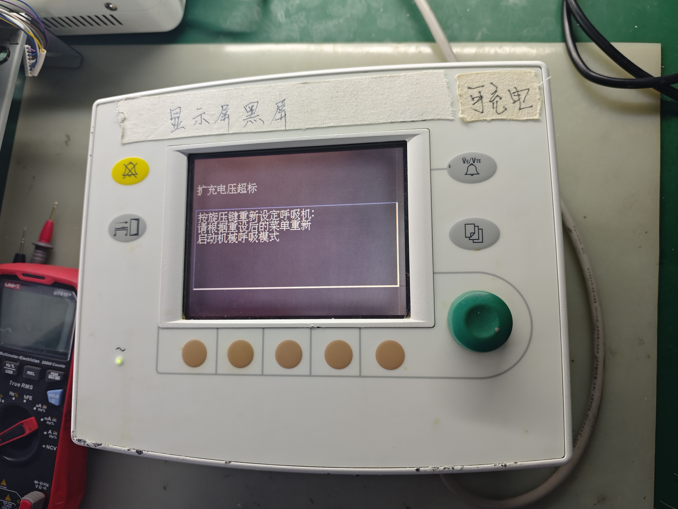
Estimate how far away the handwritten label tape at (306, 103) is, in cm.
26.1
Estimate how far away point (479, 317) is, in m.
0.22
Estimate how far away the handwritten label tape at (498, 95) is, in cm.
24.3
